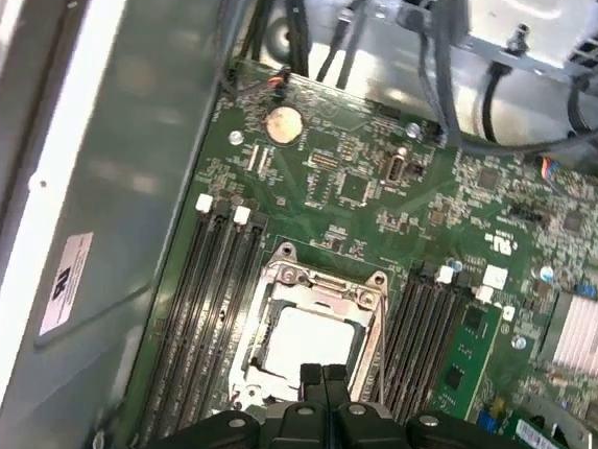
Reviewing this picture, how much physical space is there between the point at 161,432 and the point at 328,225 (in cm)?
15.2

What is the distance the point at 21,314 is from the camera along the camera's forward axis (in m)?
0.09

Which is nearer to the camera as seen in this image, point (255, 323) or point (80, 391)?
point (80, 391)

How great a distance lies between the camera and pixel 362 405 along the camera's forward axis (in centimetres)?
11.8

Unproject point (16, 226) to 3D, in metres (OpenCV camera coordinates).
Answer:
(-0.058, 0.000, 0.084)

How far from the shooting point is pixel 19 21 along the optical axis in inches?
3.20

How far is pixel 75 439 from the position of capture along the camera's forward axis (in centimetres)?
18.5

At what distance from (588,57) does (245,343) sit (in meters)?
0.26

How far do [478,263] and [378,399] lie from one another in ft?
0.32

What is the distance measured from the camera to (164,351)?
0.23 metres

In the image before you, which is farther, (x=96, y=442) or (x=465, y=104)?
(x=465, y=104)

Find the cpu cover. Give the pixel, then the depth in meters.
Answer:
(327, 279), 0.233 meters

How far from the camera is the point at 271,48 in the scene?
248 millimetres

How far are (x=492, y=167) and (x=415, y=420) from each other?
0.18 m

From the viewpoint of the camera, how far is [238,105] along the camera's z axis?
232mm

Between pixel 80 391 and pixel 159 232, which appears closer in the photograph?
pixel 80 391

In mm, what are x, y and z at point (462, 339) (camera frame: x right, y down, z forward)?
(91, 64, 229)

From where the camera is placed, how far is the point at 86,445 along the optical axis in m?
0.20
